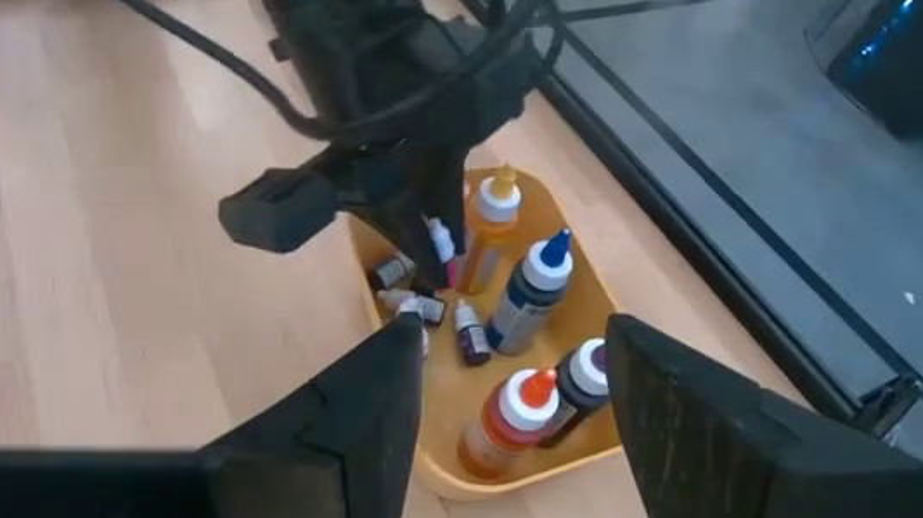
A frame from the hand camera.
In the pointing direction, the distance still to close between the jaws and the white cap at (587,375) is 156 millimeters.
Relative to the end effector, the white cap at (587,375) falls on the right.
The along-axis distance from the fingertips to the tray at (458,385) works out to 226 millimeters.
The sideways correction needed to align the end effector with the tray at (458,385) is 8 millimeters left.
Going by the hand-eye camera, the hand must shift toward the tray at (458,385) down.
